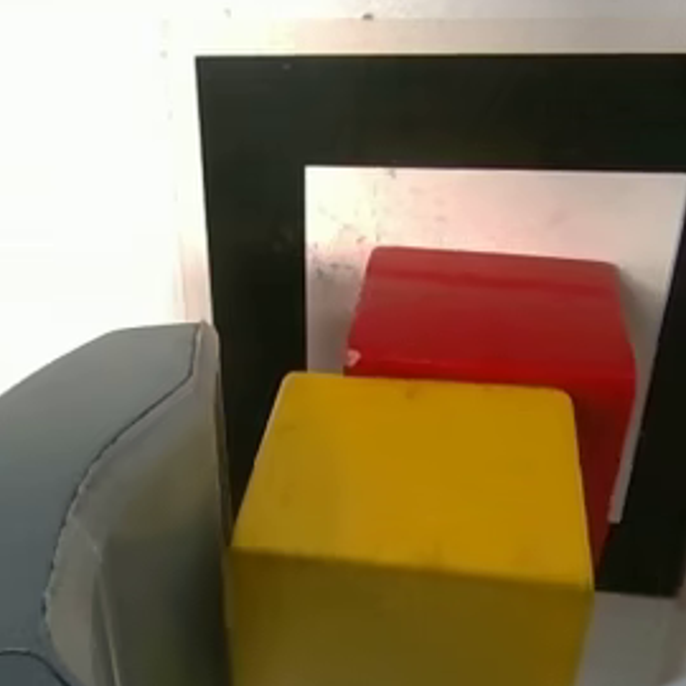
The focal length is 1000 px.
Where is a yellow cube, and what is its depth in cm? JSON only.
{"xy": [407, 550], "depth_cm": 11.1}
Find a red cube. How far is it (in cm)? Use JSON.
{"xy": [448, 316], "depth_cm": 15.0}
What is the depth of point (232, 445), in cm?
20.4
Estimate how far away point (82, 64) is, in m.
0.17
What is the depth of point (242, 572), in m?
0.12
